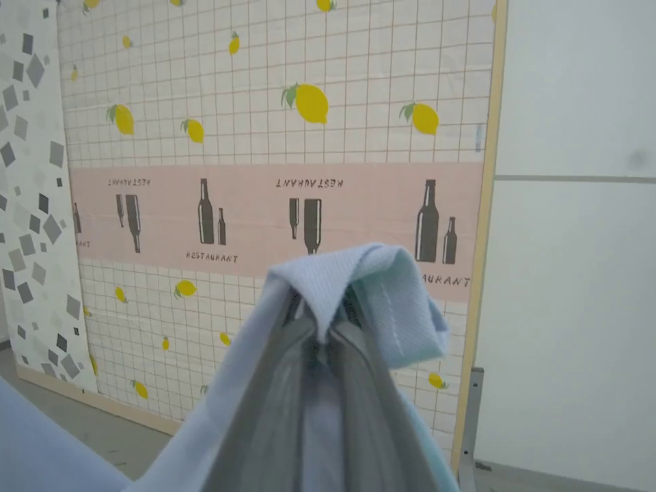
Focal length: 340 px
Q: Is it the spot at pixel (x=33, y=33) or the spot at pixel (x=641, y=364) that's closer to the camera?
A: spot at pixel (x=641, y=364)
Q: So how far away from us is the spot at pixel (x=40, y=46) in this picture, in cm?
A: 100.9
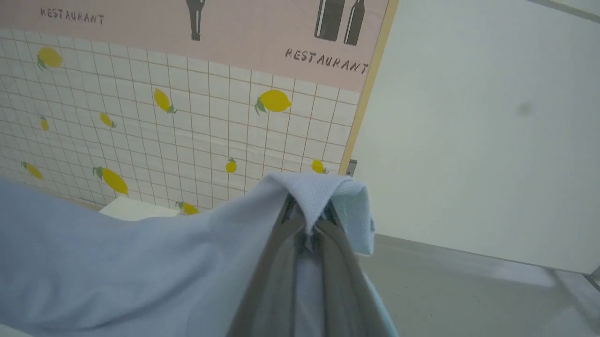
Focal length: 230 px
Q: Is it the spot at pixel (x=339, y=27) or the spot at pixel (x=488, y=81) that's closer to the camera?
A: spot at pixel (x=339, y=27)
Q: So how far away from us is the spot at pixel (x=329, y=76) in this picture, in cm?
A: 49.6
